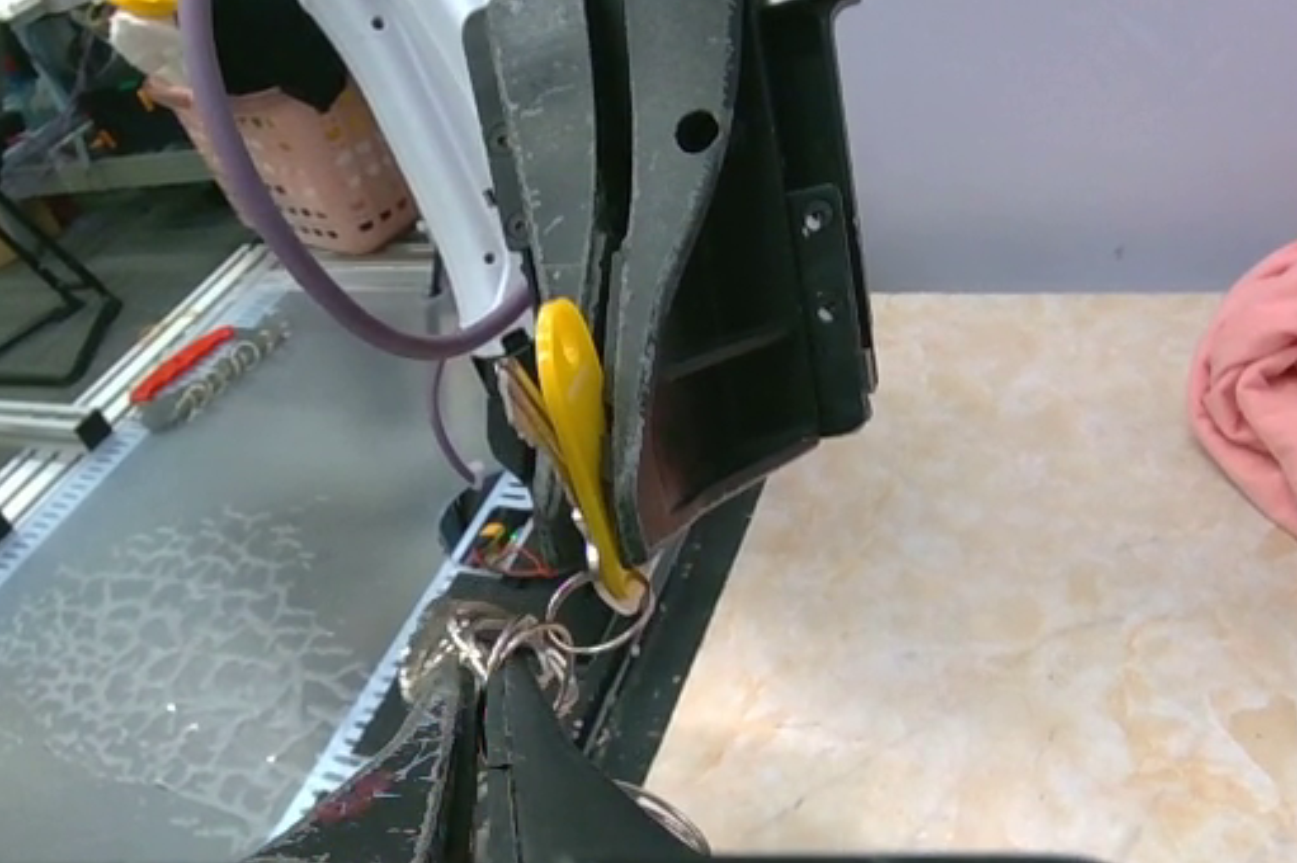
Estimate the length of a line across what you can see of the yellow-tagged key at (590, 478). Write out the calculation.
Real span ≈ 4.5 cm
Edge pixels: (556, 299), (614, 601)
Span in the image = √((614 − 556)² + (601 − 299)²) = 308 px
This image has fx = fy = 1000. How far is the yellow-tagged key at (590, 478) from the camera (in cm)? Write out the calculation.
Distance from the camera = focal length × real span ÷ span in the image = 1000 × 4.5 ÷ 308 = 14.6 cm
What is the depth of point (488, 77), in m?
0.202
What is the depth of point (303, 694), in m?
0.556
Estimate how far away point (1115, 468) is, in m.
0.522
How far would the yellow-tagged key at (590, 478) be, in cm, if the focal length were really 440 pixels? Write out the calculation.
Distance from the camera = focal length × real span ÷ span in the image = 440 × 4.5 ÷ 308 = 6.4 cm
